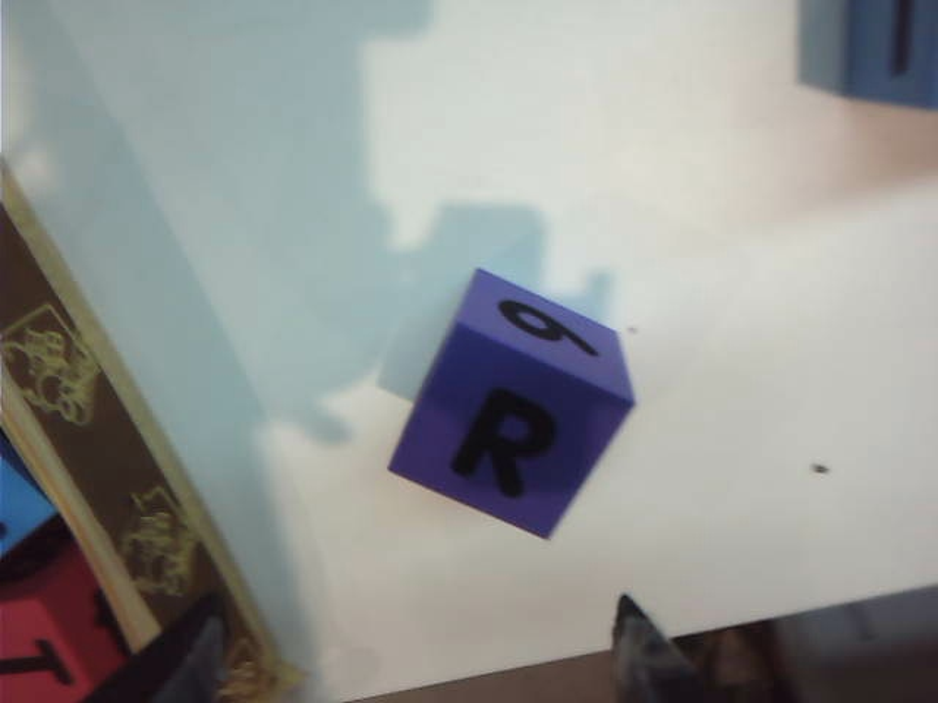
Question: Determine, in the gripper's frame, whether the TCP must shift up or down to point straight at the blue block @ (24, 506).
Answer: down

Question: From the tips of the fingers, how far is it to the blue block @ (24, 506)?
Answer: 6.9 in

